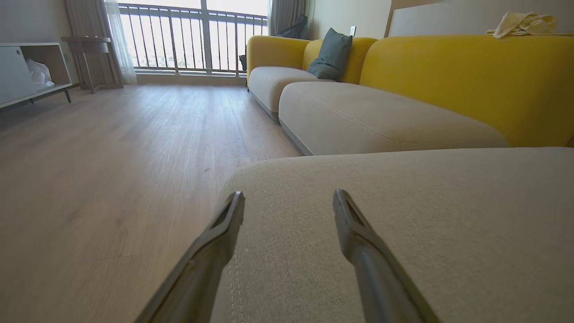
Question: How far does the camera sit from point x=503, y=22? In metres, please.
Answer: 0.81 meters

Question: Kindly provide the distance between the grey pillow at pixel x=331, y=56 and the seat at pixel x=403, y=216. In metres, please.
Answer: 1.69 meters

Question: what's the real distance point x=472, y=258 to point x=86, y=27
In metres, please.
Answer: 3.52 meters

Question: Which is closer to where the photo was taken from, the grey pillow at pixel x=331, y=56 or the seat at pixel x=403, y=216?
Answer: the seat

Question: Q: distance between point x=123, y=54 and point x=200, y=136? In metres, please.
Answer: 2.18 meters

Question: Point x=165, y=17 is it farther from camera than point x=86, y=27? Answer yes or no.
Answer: yes

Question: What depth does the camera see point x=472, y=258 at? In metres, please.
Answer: 0.21 meters

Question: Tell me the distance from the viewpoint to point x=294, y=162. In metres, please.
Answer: 0.39 meters

